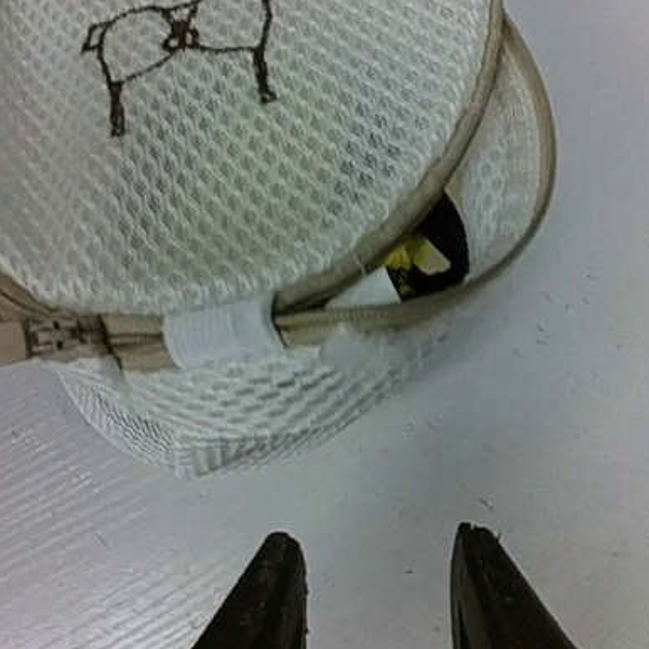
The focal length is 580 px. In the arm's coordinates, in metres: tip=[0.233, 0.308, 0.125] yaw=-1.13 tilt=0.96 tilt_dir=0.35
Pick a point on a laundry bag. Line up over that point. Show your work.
Laundry bag: at (232, 121)
Where the gripper would land: (336, 554)
Offset right in the picture ≈ -0.036 m
Offset up in the picture ≈ 0.099 m
Picture right, in the arm's axes = (cos(yaw), sin(yaw)) = (cos(-1.13), sin(-1.13)) = (0.427, -0.904)
Picture up, in the arm's axes = (-sin(yaw), cos(yaw)) = (0.904, 0.427)
Move = offset right × picture right + offset up × picture up = -0.036 × (0.427, -0.904) + 0.099 × (0.904, 0.427) = (0.074, 0.075) m
Goal = tip + move = (0.233, 0.308) + (0.074, 0.075) = (0.307, 0.383) m
Distance to move = √(0.074² + 0.075²) = 0.105 m
Lined up before moving (within 0.02 m)? 0.105 ≥ 0.02, so no
